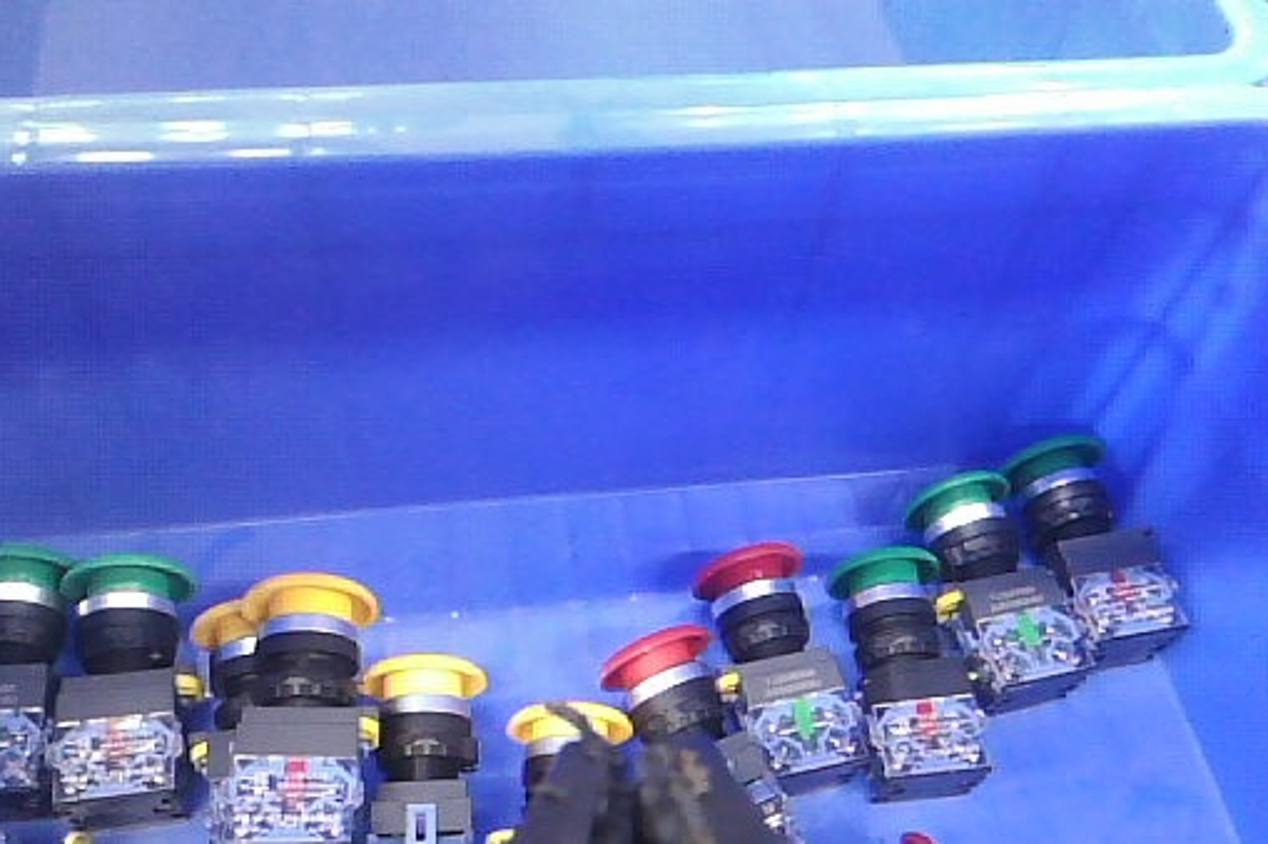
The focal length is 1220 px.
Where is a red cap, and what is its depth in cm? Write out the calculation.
Location: (763, 561)
Edge pixels: (695, 583), (798, 552)
Span in the image = sqrt((798 - 695)^2 + (583 - 552)^2) = 108 px
Real span ≈ 3.5 cm
Depth = focal length * real span / span in the image = 1220 * 3.5 / 108 = 39.5 cm
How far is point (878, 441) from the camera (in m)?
0.44
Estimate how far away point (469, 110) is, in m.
0.31
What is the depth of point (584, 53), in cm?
58.6
